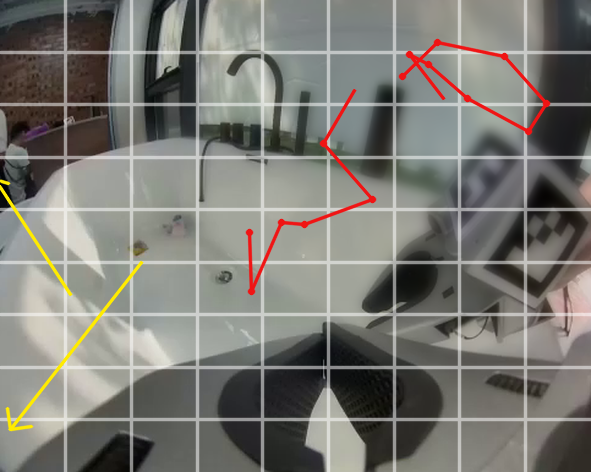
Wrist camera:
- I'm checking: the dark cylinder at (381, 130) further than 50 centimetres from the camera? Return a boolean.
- False
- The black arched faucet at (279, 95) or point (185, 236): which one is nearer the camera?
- It's the black arched faucet at (279, 95).
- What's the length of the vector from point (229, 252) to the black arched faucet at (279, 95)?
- Roughly 61.3 centimetres.
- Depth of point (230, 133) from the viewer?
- I'd say 69.1 centimetres.
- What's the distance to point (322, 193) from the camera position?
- Approximately 47.6 centimetres.
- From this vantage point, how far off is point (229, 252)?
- Maybe 77.4 centimetres.
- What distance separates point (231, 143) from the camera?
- That's 64.6 centimetres.
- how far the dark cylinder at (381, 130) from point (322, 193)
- About 21.3 centimetres, straight-line.
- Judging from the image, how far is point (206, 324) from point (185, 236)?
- About 51.9 centimetres, straight-line.
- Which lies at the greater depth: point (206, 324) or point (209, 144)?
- Point (209, 144), it's more distant.
